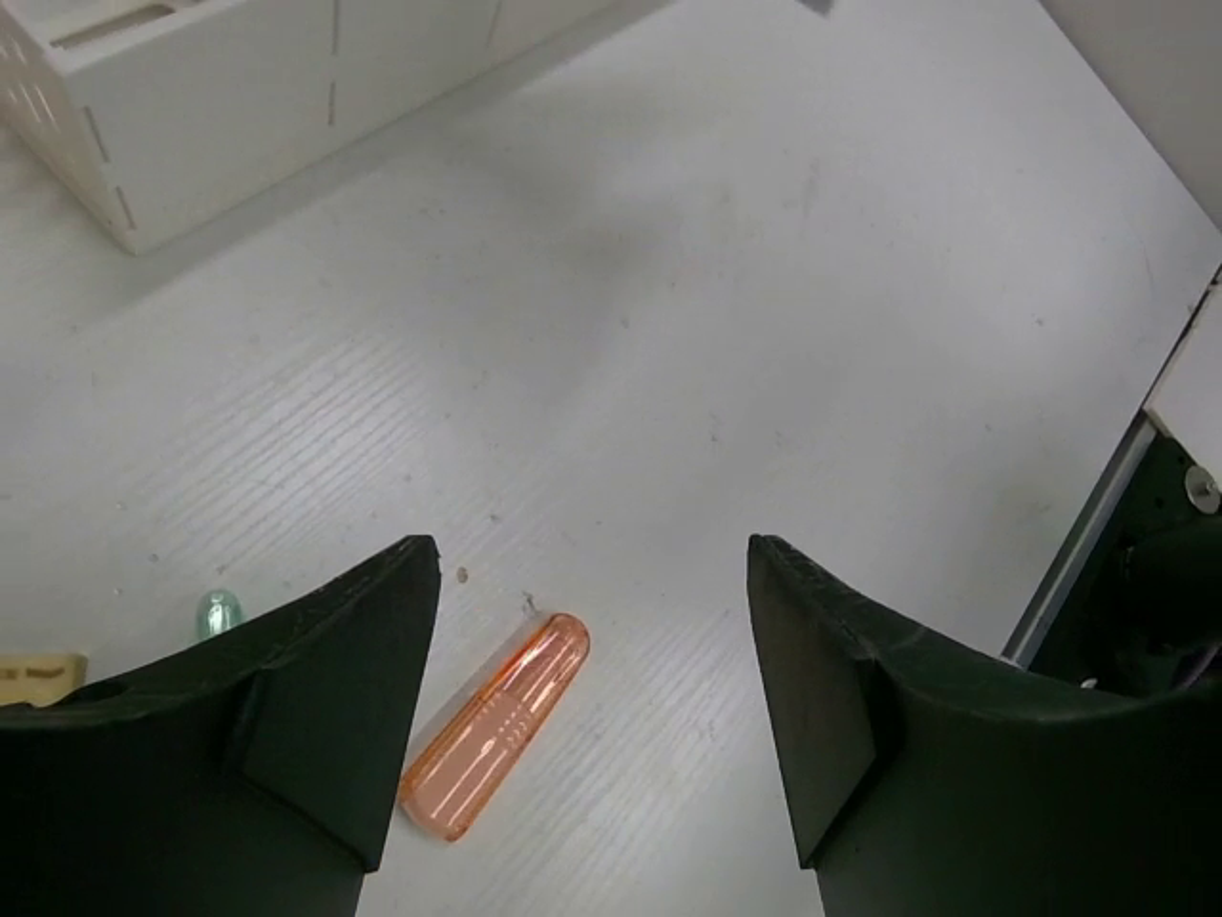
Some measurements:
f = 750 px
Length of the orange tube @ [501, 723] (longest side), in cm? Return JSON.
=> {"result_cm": 8.2}
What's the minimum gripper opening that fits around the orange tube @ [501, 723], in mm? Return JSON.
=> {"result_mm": 24}
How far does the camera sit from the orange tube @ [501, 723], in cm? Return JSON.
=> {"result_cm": 25.2}
